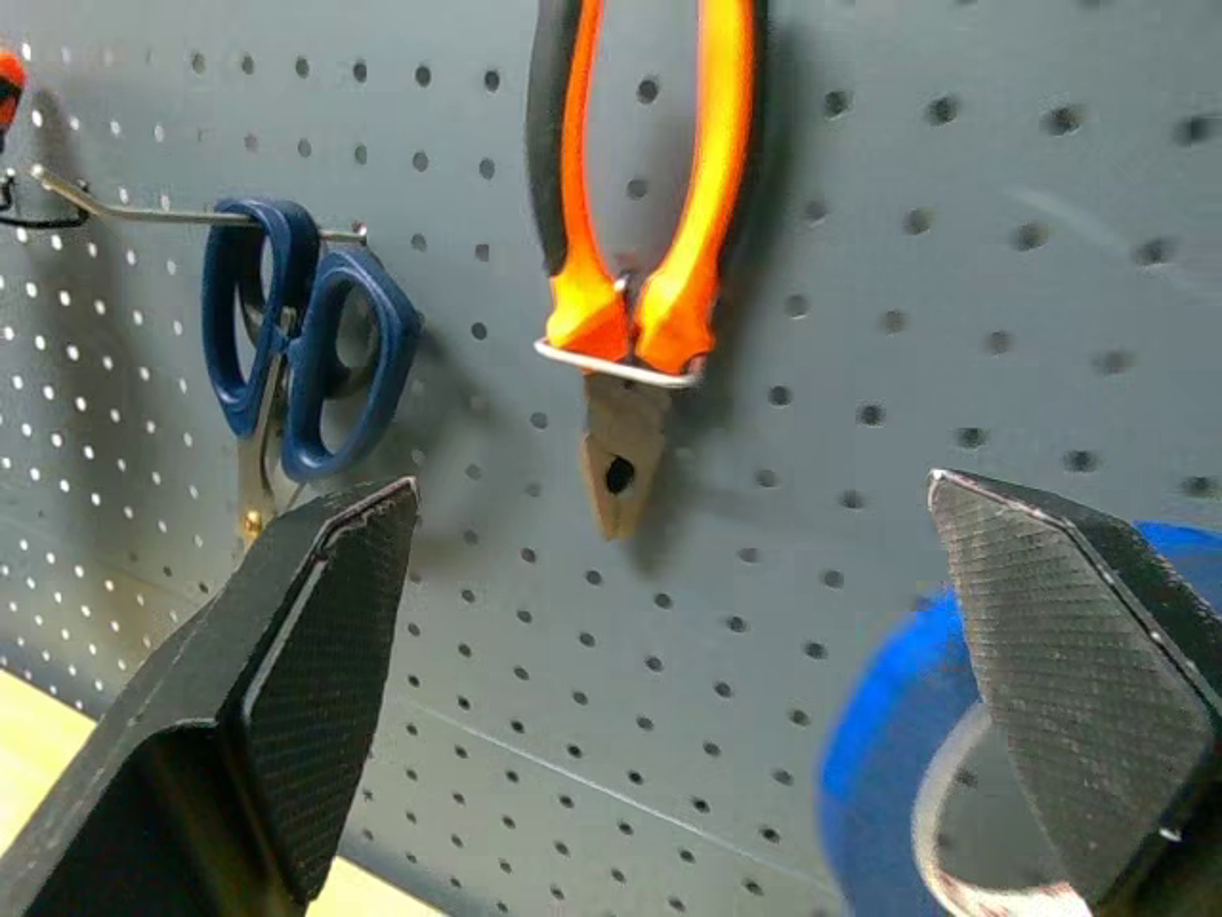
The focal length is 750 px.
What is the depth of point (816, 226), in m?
0.197
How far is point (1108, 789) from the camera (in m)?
0.069
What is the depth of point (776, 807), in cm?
25.9
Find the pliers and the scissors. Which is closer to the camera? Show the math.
Pliers: pixel (638, 344), depth ≈ 20.5 cm
Scissors: pixel (273, 402), depth ≈ 25.1 cm
Compare the depths: 20.5 < 25.1
Closer to the camera: pliers
